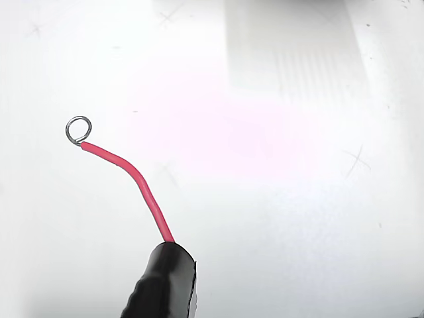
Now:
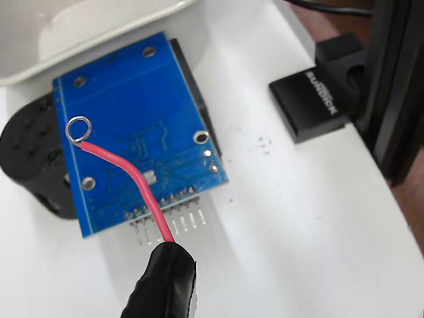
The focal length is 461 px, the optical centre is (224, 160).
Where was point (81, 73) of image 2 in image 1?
out of view
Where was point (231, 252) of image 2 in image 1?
[357, 64]
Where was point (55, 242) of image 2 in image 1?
[176, 8]
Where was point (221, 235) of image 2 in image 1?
[351, 48]
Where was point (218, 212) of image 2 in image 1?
[352, 30]
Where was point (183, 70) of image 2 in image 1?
out of view
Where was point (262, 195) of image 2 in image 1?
[393, 33]
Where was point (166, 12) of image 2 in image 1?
out of view
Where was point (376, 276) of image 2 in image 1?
out of view
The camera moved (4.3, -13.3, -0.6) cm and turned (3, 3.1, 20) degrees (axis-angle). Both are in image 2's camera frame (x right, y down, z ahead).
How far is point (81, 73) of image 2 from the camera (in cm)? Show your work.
In image 1: out of view, so can't triangulate
Depth by eye ~ 29.8 cm
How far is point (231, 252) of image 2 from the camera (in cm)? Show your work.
In image 1: (357, 64)
Lens distortion: too large to triangulate
Depth by eye ~ 29.7 cm
